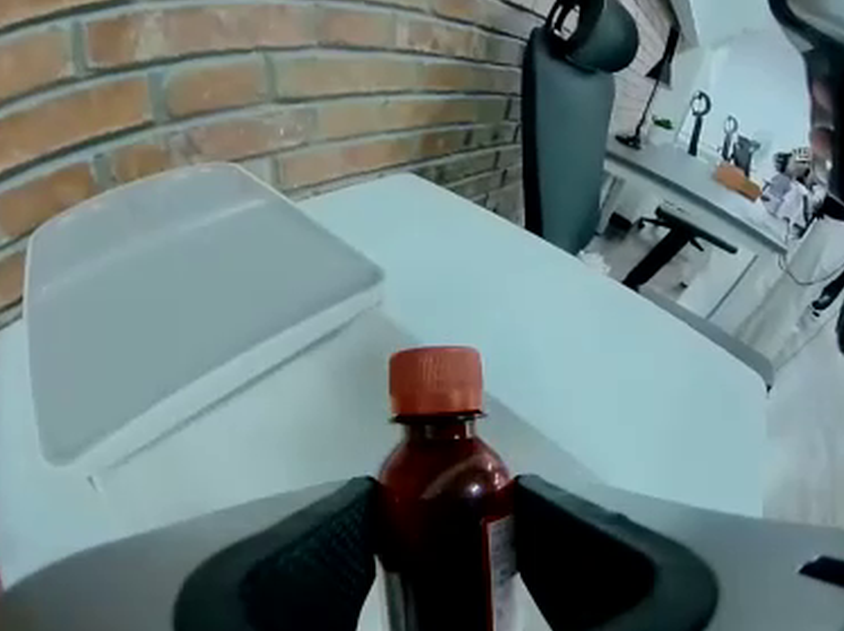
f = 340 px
Operator: In this picture, how far from the camera is the object at (x=618, y=353)? I need it in mm. No need to be exact. Answer in a sentence.
Robot: Seen from the camera, the object at (x=618, y=353) lies at a depth of 299 mm.
Operator: Longest visible extent of the orange cap at (x=437, y=383)? I need it in mm. No need to be exact. Answer in a sentence.
Robot: Measured end to end, the orange cap at (x=437, y=383) is approximately 29 mm.
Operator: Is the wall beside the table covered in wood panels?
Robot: No, it's brick.
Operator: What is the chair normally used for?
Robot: Sitting on.
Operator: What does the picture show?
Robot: A gripper holds a dark bottle over a white table beside a brick wall, with a chair and a cluttered desk in the background.
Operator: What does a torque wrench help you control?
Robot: How tightly a bolt is turned.
